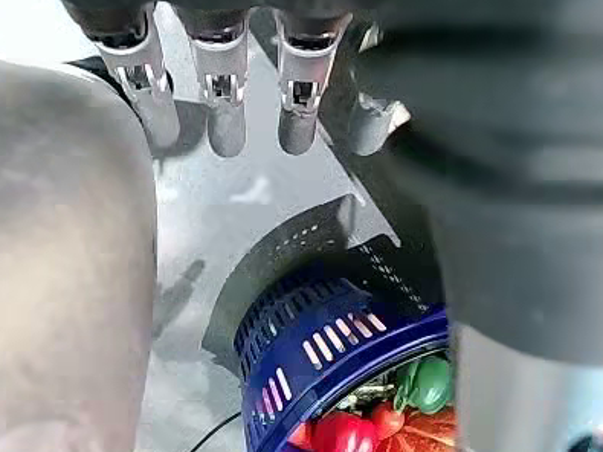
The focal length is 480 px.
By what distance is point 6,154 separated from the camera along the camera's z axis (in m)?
0.114

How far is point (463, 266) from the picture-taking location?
6.6 cm

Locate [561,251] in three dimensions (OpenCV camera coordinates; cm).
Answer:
(2.9, 0.3, 5.7)

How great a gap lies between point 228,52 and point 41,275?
75 millimetres

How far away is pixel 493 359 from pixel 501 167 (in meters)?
0.031

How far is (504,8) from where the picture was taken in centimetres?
4.3

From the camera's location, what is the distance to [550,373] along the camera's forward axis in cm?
6.6

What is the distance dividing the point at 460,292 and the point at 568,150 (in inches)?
1.02

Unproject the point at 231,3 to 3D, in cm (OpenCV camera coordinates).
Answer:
(-1.0, -3.0, 6.6)

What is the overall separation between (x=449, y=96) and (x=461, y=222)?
16mm

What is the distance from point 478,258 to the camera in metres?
0.063

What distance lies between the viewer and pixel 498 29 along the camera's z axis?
0.147 feet

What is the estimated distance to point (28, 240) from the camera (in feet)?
0.342

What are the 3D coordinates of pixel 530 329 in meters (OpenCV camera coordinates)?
(0.030, 0.014, 0.065)

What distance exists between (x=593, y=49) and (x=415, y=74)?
17 mm

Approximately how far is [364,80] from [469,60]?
0.015 metres

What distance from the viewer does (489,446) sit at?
78mm

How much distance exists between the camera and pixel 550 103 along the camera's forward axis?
0.047 meters
